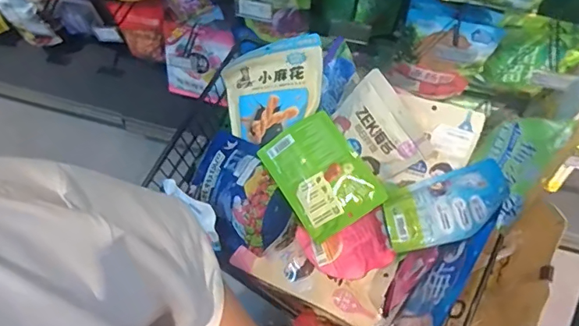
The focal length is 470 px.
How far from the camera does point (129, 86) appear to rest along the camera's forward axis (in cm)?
173.3

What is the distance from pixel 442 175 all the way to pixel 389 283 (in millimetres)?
182

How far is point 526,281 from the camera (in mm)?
799

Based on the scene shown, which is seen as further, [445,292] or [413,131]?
[413,131]

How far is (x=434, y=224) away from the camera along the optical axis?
64.6cm

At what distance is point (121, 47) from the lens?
1672mm

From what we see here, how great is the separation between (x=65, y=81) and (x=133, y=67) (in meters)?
0.275

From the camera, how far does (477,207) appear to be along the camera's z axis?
2.134ft

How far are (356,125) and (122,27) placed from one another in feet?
3.193

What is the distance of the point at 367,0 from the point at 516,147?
1.970ft

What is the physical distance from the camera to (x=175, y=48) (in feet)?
4.653

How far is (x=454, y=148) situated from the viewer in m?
0.699

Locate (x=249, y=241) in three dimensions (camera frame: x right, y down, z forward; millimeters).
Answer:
(-66, 128, 765)

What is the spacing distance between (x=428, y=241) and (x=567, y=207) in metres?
1.129

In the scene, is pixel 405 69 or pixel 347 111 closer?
pixel 347 111

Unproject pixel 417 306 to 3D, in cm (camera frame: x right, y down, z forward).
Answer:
(17.6, 19.9, 64.8)

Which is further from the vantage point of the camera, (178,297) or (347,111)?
(347,111)

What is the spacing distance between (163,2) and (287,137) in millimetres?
819

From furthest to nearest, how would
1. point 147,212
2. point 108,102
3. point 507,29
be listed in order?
point 108,102 → point 507,29 → point 147,212

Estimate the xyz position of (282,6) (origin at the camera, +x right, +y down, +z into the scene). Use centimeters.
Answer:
(-1.6, -37.0, 111.0)

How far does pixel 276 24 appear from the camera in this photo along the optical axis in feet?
3.818

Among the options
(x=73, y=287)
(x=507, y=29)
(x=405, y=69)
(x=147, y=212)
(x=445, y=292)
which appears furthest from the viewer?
(x=405, y=69)

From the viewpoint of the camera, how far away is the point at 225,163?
2.790 ft
